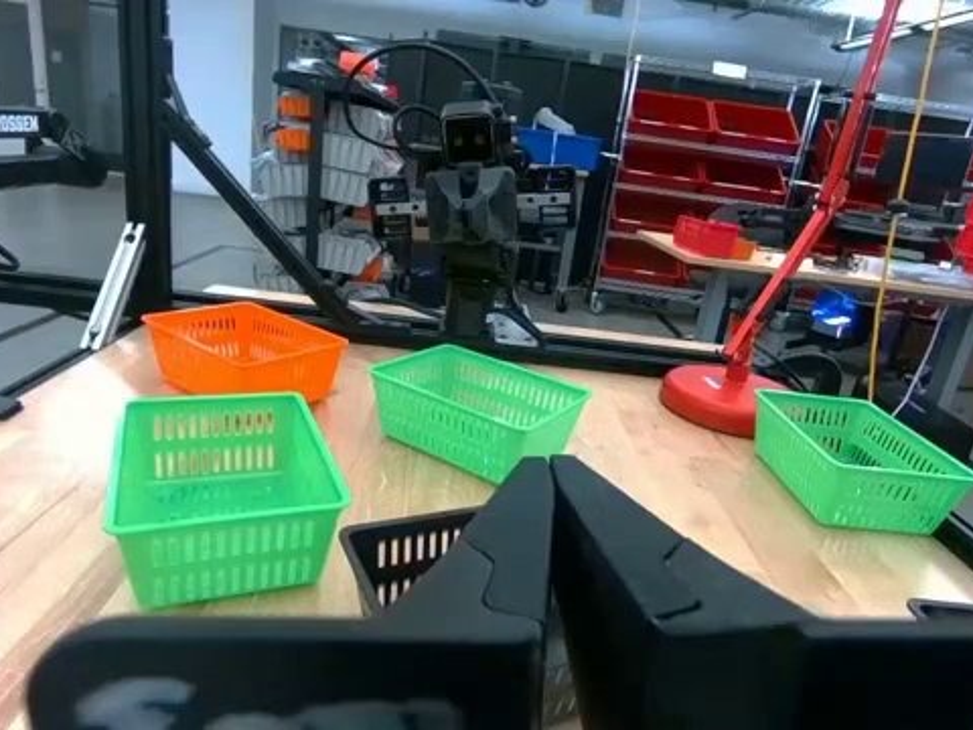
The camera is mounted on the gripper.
**Question:** Is the green basket at <228, 493> positioned to the left or right of the gripper in this frame?
Options: right | left
**Answer:** left

**Question:** How much further along its pointing direction must the tool tip go to reach the level of the black basket at <394, 548>?
Options: 0.17 m | 0.08 m | 0.38 m | 0.04 m
**Answer:** 0.17 m

**Question:** In which lateral direction, left or right, does the black basket at <394, 548> sit relative to the gripper?
Options: right | left
**Answer:** left

**Question:** Is the orange basket at <228, 366> less than 0.7 m from where the fingers end?
Options: No | Yes
**Answer:** Yes

